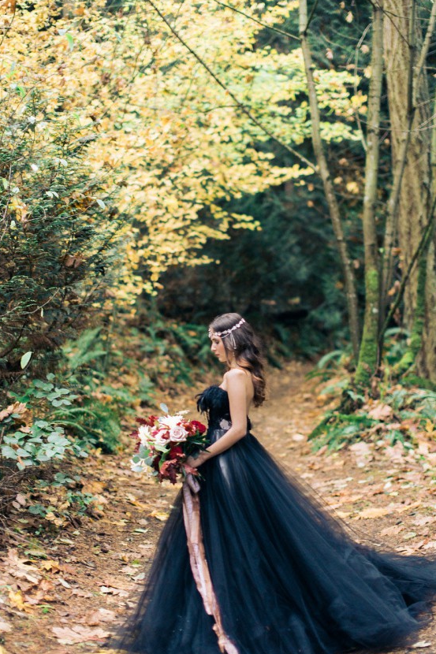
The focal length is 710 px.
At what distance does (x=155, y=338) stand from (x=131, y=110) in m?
6.01

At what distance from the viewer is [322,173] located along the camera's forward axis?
29.4 feet

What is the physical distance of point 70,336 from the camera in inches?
230

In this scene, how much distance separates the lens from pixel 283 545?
13.7ft

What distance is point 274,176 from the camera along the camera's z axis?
36.8ft

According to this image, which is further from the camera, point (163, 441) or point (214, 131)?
point (214, 131)

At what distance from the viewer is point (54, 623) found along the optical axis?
423 cm

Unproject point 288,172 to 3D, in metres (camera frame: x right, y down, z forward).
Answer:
(1.12, -2.44, 11.25)

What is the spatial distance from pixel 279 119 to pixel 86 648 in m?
9.19

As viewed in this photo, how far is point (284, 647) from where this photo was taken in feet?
12.5

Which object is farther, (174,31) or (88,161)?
(174,31)

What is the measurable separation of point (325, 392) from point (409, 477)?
4854 millimetres

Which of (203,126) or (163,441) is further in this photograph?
(203,126)

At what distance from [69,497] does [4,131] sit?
3021 mm

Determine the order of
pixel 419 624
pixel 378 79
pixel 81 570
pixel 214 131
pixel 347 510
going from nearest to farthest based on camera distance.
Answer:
pixel 419 624, pixel 81 570, pixel 347 510, pixel 378 79, pixel 214 131

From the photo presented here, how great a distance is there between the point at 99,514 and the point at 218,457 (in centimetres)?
232

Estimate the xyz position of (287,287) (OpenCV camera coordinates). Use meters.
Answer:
(1.76, -1.01, 18.08)

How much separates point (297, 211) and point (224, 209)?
349cm

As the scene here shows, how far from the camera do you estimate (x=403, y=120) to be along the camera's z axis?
936 cm

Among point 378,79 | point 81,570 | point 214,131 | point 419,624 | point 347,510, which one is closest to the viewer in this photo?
point 419,624

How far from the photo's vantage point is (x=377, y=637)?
3.85 metres

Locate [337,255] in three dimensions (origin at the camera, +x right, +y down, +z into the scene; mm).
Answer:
(2959, -1762, 17568)

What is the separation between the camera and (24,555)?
4.87 metres
